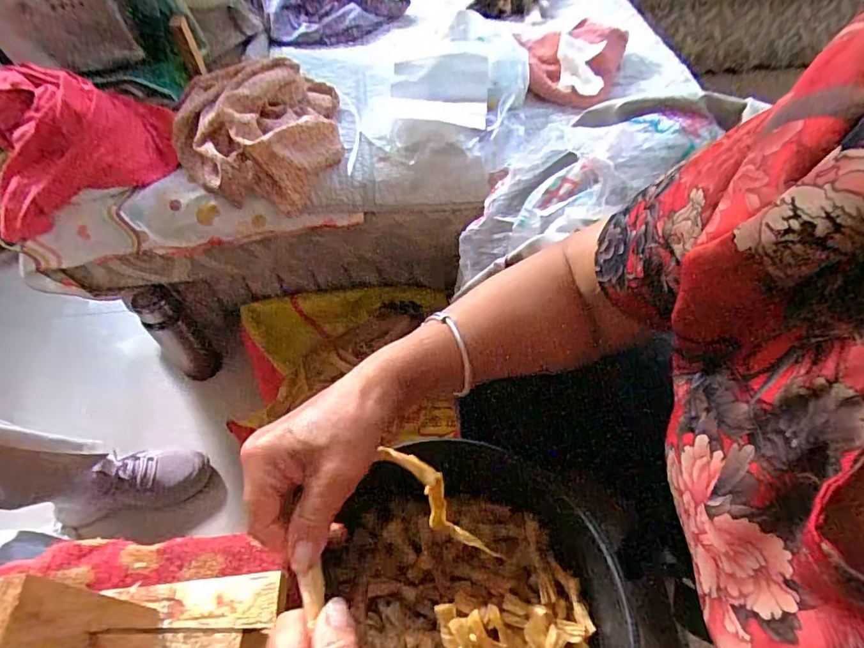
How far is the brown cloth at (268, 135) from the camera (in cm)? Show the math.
Opposite edges: (172, 137), (340, 137)
Actual size ≈ 23.4 cm
Apparent size = 340 - 172 = 168 px
Focal length ≈ 480 px
Depth = focal length · actual size / apparent size = 480 · 23.4 / 168 = 66.9 cm
